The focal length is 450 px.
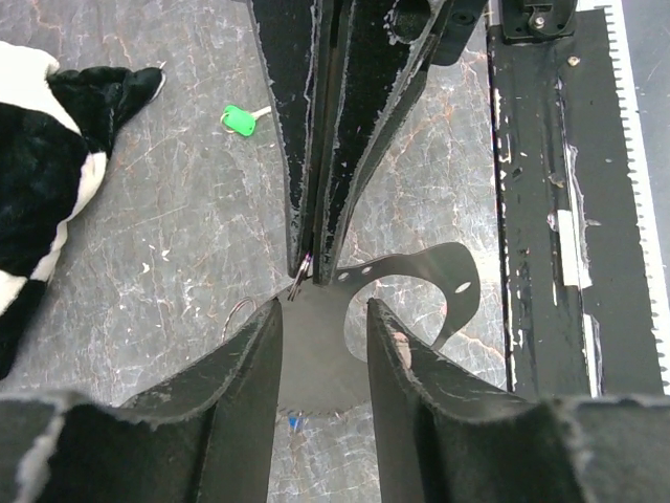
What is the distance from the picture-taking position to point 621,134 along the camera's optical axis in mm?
422

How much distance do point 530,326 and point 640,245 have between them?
4.66 inches

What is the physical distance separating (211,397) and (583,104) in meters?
0.475

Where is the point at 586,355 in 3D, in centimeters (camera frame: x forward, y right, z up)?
(37.3, 20.7, -8.6)

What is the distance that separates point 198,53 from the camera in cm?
53.2

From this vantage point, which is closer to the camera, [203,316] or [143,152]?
[203,316]

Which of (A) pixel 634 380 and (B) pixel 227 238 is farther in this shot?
(B) pixel 227 238

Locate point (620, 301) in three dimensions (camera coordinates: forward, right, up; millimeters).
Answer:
(381, 240, -42)

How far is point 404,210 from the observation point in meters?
0.438

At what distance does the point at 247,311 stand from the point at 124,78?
1.020ft

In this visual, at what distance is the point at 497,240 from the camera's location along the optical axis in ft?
1.362

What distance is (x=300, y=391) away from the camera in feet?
1.330

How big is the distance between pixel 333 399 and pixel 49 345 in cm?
30.0

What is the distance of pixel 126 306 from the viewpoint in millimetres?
456

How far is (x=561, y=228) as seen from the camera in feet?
1.335

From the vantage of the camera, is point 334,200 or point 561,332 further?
point 561,332

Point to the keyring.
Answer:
[239,121]

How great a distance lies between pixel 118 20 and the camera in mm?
568
